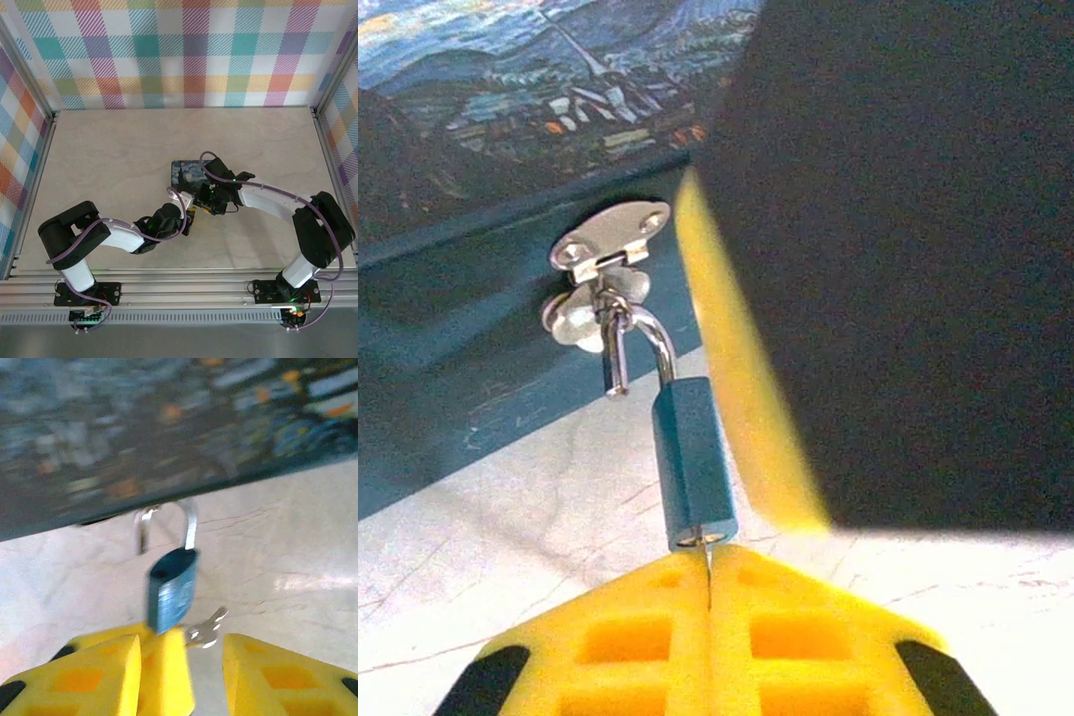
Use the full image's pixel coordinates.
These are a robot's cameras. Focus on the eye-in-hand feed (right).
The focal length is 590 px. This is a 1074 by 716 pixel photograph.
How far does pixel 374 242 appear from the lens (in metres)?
0.071

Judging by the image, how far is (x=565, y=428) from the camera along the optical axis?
0.146 meters

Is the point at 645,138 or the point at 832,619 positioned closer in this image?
the point at 832,619

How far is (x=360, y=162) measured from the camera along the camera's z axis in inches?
3.09

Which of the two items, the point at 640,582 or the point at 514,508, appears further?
the point at 514,508

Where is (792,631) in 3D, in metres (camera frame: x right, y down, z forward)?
(0.009, 0.034, 0.072)

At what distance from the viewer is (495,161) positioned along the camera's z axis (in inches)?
3.27

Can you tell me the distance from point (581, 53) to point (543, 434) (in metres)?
0.086

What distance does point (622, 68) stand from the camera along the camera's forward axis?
4.08 inches

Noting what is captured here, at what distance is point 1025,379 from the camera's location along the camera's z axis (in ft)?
0.102

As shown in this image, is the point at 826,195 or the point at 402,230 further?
the point at 402,230

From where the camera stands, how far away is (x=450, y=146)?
8.3cm

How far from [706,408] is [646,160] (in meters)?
0.039

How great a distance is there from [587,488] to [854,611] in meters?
0.084

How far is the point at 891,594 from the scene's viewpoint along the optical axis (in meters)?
0.140

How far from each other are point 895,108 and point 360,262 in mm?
62

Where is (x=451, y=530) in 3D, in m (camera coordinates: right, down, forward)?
(-0.059, 0.038, 0.128)

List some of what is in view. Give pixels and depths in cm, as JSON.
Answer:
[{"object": "tin", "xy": [385, 388], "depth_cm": 9.0}]
